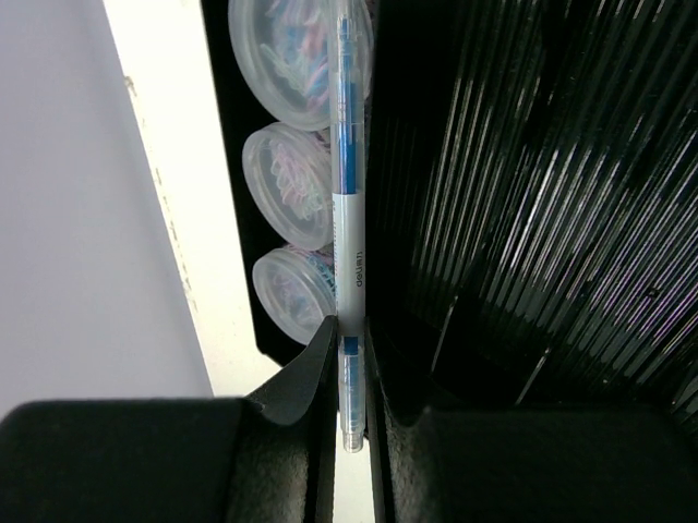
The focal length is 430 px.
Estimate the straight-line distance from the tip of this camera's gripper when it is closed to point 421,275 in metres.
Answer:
0.09

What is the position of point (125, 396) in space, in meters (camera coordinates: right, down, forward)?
(-0.318, 0.175, 0.583)

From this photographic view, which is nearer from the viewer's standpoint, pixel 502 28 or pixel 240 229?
pixel 502 28

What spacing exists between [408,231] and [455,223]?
27 millimetres

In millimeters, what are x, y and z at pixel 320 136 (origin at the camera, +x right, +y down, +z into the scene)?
(-15, -52, 171)

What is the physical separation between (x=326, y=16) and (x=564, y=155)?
94mm

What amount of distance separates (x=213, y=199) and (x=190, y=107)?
0.255 feet

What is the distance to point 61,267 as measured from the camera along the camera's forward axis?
0.42m

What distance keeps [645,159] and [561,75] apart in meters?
0.04

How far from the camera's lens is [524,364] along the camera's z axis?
21.7 centimetres

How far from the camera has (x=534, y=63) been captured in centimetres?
14.3

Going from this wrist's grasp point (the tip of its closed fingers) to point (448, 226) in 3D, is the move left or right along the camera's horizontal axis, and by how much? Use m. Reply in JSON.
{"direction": "right", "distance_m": 0.044}

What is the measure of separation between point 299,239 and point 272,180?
0.100 ft

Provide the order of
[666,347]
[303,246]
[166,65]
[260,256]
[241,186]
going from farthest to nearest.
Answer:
[166,65] → [260,256] → [241,186] → [303,246] → [666,347]

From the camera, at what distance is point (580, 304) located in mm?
180

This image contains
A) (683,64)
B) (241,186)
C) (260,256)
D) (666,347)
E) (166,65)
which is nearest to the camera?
(683,64)

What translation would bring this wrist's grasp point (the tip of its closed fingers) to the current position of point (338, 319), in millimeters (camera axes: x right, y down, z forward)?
(-5, -1, -8)

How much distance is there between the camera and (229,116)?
0.20m

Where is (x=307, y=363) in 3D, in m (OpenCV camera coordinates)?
(-0.012, 0.023, 0.104)

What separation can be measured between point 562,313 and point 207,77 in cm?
25.4

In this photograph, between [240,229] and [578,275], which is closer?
[578,275]

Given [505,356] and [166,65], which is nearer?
[505,356]

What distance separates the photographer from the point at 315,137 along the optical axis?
6.74 inches

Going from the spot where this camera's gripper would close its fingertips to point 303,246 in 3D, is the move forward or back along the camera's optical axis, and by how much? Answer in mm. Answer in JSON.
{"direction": "forward", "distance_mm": 58}

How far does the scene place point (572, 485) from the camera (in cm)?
2.9

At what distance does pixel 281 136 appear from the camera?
0.18 meters

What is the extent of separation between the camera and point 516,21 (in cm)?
13.9
